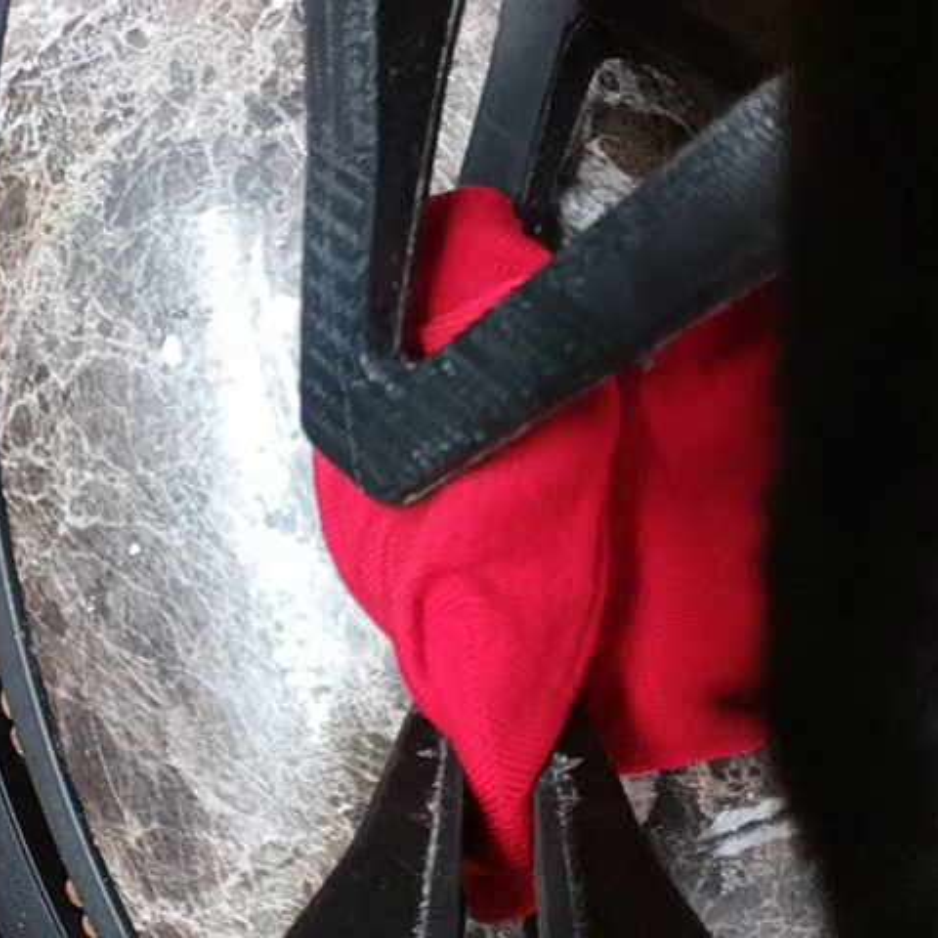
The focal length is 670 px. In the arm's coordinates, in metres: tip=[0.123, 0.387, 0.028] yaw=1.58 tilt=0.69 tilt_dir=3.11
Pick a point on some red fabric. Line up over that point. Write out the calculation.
Red fabric: at (585, 565)
Going straight down, the gripper lands at: (499, 709)
Error right in the picture ~ 0.009 m
Error up in the picture ~ 0.019 m
Picture right, in the arm's axes = (cos(yaw), sin(yaw)) = (cos(1.58), sin(1.58)) = (-0.009, 1.000)
Picture up, in the arm's axes = (-sin(yaw), cos(yaw)) = (-1.000, -0.009)
Move = error right * picture right + error up * picture up = 0.009 * (-0.009, 1.000) + 0.019 * (-1.000, -0.009) = (-0.019, 0.009) m
Target = tip + move = (0.123, 0.387) + (-0.019, 0.009) = (0.104, 0.396) m
Length of the move = sqrt((-0.019)**2 + 0.009**2) = 0.021 m
Lined up to begin with (within 0.02 m)? 0.021 >= 0.02, so no
